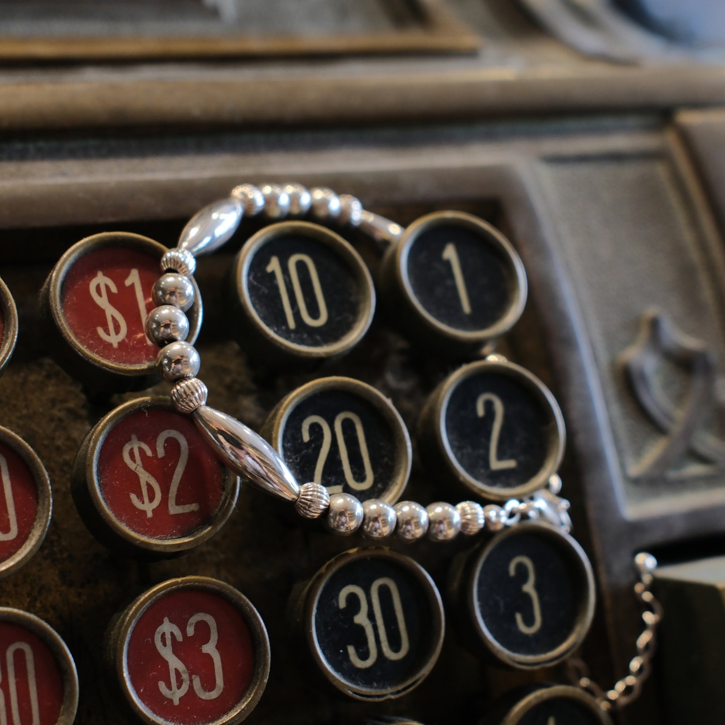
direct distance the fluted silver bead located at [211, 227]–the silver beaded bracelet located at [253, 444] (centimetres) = 3.6
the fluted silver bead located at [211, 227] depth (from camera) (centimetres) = 17.6
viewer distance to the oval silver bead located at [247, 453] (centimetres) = 15.9
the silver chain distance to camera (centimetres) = 18.3
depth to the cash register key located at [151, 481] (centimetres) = 16.0
